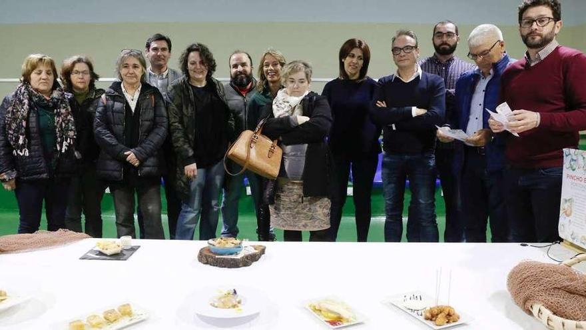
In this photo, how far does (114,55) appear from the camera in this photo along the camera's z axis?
17.5 ft

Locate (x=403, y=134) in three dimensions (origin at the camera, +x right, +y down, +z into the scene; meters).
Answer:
(0.68, -0.19, 2.96)

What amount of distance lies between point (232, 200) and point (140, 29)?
2860mm

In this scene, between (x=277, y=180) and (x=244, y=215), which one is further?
(x=244, y=215)

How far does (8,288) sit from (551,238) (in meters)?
1.99

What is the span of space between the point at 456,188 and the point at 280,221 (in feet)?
4.18

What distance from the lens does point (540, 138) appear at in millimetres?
2166

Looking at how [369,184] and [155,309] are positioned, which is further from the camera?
[369,184]

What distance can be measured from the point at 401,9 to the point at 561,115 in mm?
3513

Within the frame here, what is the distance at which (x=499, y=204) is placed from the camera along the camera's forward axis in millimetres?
2732

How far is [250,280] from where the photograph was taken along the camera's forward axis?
4.82 feet

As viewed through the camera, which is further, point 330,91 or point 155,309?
point 330,91

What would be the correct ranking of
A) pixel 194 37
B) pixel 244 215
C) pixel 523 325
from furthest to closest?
pixel 194 37 > pixel 244 215 > pixel 523 325

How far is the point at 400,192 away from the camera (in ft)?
9.96

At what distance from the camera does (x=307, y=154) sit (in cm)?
268

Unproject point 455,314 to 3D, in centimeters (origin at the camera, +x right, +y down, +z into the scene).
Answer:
(41, 37, 121)

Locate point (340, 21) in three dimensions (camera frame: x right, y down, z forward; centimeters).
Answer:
(52, -157, 527)

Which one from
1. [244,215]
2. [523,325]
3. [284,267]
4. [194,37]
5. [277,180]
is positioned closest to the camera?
[523,325]

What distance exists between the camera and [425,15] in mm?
5250

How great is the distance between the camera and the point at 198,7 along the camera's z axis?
528cm

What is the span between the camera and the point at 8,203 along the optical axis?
15.5 feet

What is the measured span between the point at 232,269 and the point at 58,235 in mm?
774

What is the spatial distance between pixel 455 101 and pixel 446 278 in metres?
1.79
